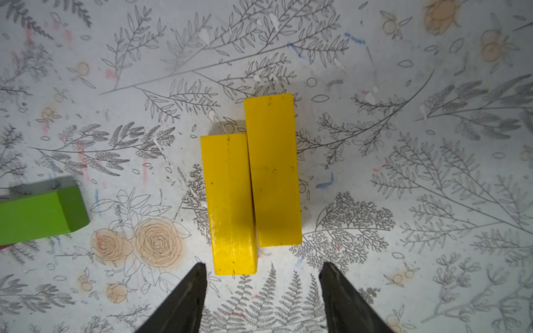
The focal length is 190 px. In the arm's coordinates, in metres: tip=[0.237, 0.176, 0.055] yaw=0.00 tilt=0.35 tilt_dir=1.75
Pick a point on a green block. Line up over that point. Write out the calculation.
Green block: pixel (50, 214)
Going straight down, the gripper lands at: (268, 242)
Error right in the picture: about -0.152 m
Error up in the picture: about 0.014 m
Picture right, in the arm's axes = (cos(yaw), sin(yaw)) = (cos(0.00), sin(0.00)) = (1.000, 0.000)
Picture up, in the arm's axes = (-sin(yaw), cos(yaw)) = (0.000, 1.000)
Move = error right * picture right + error up * picture up = -0.152 * (1.000, 0.000) + 0.014 * (0.000, 1.000) = (-0.152, 0.014) m
Goal = tip + move = (0.237, 0.176) + (-0.152, 0.014) = (0.085, 0.190) m
Length of the move = sqrt((-0.152)^2 + 0.014^2) = 0.153 m
Lined up to begin with (within 0.02 m)? 0.153 >= 0.02, so no
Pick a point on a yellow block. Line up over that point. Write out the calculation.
Yellow block: pixel (224, 149)
Going straight down, the gripper lands at: (268, 242)
Error right in the picture: about -0.027 m
Error up in the picture: about 0.057 m
Picture right, in the arm's axes = (cos(yaw), sin(yaw)) = (cos(0.00), sin(0.00)) = (1.000, 0.000)
Picture up, in the arm's axes = (-sin(yaw), cos(yaw)) = (0.000, 1.000)
Move = error right * picture right + error up * picture up = -0.027 * (1.000, 0.000) + 0.057 * (0.000, 1.000) = (-0.027, 0.057) m
Goal = tip + move = (0.237, 0.176) + (-0.027, 0.057) = (0.210, 0.233) m
Length of the move = sqrt((-0.027)^2 + 0.057^2) = 0.063 m
Lined up to begin with (within 0.02 m)? 0.063 >= 0.02, so no
